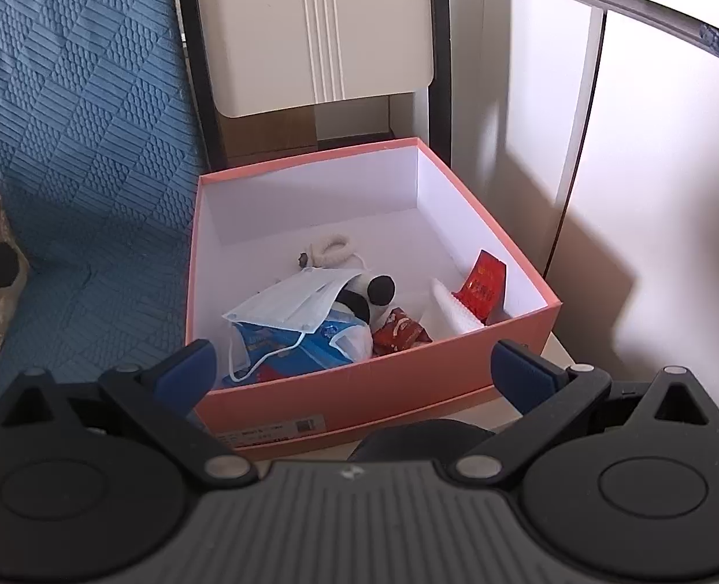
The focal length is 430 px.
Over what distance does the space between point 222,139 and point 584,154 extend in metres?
0.440

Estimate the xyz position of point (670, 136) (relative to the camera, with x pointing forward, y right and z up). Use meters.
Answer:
(0.287, 0.273, 0.125)

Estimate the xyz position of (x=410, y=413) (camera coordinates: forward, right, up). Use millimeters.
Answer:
(345, 41, -101)

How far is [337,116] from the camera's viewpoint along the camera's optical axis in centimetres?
134.4

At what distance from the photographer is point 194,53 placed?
1.372ft

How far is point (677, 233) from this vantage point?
31.2 centimetres

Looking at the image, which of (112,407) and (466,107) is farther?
(466,107)

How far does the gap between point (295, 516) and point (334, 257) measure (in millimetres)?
505

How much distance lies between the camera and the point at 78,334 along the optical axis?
471mm

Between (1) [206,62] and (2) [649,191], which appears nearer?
(2) [649,191]

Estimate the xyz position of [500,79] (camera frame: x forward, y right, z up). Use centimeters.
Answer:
(57.9, 22.0, 32.0)

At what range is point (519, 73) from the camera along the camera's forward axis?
1.699 feet

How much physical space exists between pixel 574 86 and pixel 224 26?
1.334 feet

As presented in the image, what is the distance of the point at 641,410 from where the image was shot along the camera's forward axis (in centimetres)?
6.7

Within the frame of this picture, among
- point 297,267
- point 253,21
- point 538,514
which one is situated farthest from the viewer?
point 297,267

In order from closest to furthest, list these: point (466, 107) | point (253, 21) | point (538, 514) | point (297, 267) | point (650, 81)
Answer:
point (538, 514), point (650, 81), point (253, 21), point (297, 267), point (466, 107)

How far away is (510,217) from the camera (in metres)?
0.651

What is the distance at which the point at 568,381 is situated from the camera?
9.0cm

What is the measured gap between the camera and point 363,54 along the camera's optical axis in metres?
0.470

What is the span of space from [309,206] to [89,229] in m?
0.339

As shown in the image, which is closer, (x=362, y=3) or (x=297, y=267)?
(x=362, y=3)

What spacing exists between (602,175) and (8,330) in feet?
2.602

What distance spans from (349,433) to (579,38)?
17.92 inches
